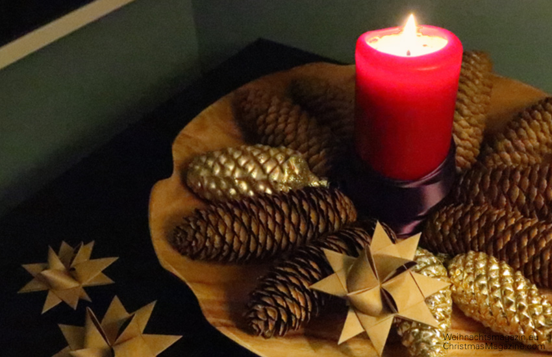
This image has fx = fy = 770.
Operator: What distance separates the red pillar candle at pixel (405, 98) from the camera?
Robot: 49.0 cm
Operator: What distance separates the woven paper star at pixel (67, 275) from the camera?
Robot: 53.2 cm
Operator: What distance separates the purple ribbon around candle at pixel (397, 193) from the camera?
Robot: 52.8 cm
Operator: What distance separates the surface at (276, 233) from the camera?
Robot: 51.0 cm
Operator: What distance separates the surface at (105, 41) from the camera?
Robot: 67.5 cm
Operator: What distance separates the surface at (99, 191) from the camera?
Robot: 62.4 cm
